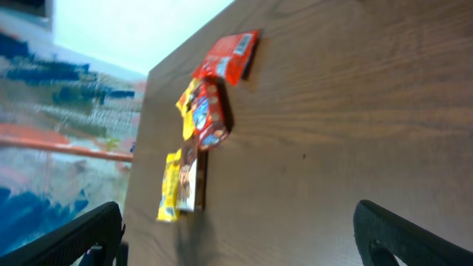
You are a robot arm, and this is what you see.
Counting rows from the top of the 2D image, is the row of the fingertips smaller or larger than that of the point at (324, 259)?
Smaller

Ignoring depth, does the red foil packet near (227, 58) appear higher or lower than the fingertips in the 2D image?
Higher

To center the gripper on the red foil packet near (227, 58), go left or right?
Left

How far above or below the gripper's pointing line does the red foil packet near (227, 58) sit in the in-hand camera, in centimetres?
Up by 0.8 centimeters

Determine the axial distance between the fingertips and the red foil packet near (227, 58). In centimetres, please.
40.1 centimeters

